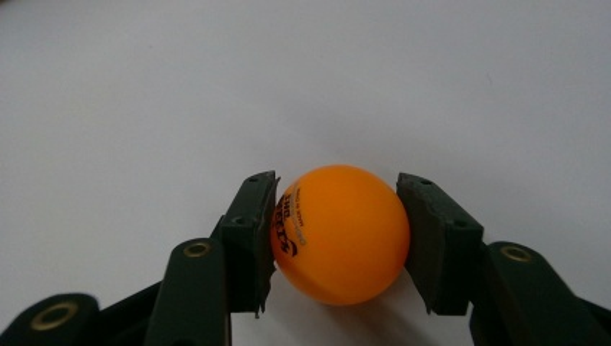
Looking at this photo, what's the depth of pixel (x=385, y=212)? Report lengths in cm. about 6.9 cm
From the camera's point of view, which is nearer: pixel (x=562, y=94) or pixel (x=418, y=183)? pixel (x=418, y=183)
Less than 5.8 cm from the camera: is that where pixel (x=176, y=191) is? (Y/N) N
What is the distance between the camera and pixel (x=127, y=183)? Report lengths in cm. about 13.6 cm
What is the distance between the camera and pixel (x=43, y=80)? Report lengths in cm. about 17.8 cm
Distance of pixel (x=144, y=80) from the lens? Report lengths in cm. about 16.9 cm
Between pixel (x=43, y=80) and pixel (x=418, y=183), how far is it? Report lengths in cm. about 21.0 cm
